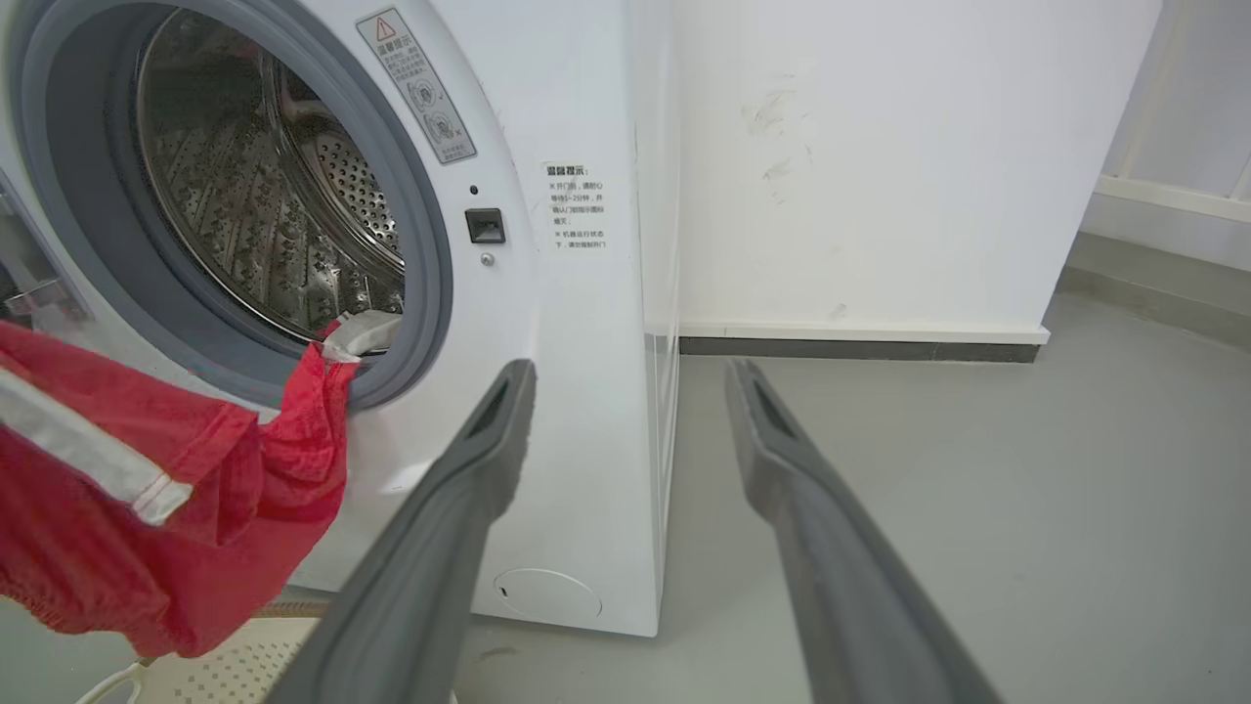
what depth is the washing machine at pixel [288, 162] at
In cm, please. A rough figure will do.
I'd estimate 70 centimetres.
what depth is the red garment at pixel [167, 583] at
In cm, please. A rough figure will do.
I'd estimate 29 centimetres.
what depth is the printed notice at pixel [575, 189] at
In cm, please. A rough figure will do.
I'd estimate 26 centimetres.
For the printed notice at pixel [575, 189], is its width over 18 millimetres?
Yes
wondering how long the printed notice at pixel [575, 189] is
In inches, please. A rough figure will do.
It comes to about 2 inches.
